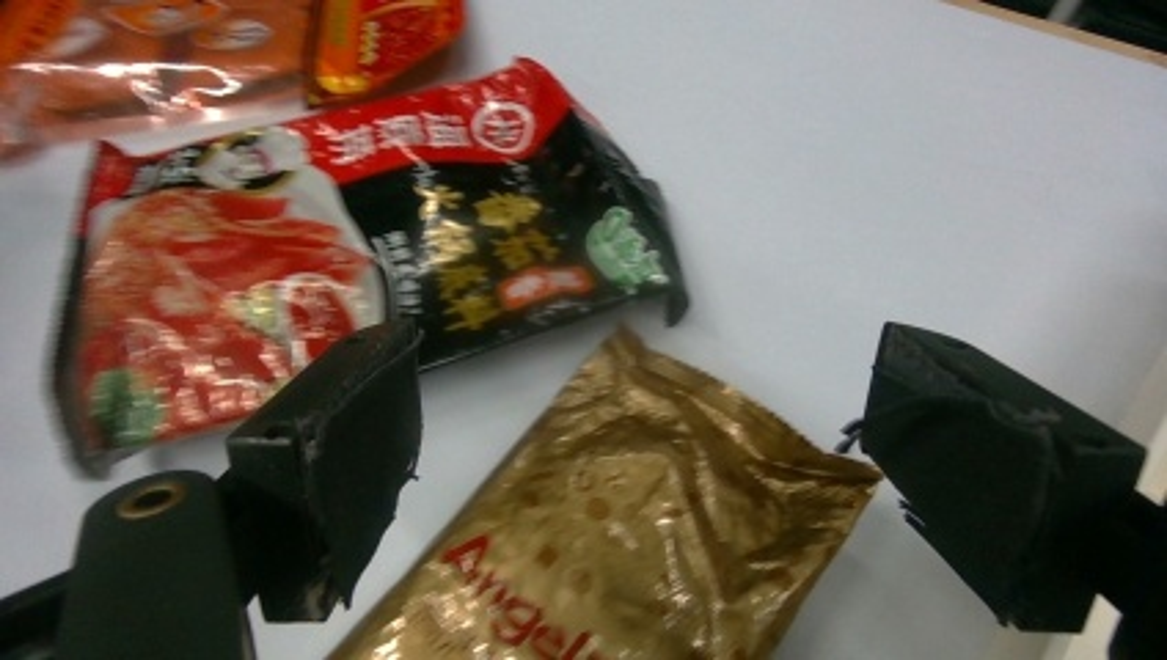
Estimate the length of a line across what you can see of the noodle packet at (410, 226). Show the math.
Real size ≈ 20.7 cm
Edge pixels: (64, 313), (635, 170)
Size in the image = √((635 − 64)² + (313 − 170)²) = 589 px
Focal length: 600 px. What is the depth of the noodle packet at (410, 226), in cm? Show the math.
Distance = focal length × real size ÷ size in the image = 600 × 20.7 ÷ 589 = 21.1 cm
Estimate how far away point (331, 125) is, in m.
0.252
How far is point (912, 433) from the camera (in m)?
0.083
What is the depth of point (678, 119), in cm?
29.3
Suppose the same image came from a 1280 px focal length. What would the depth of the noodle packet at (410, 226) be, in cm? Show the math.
Distance = focal length × real size ÷ size in the image = 1280 × 20.7 ÷ 589 = 45.0 cm
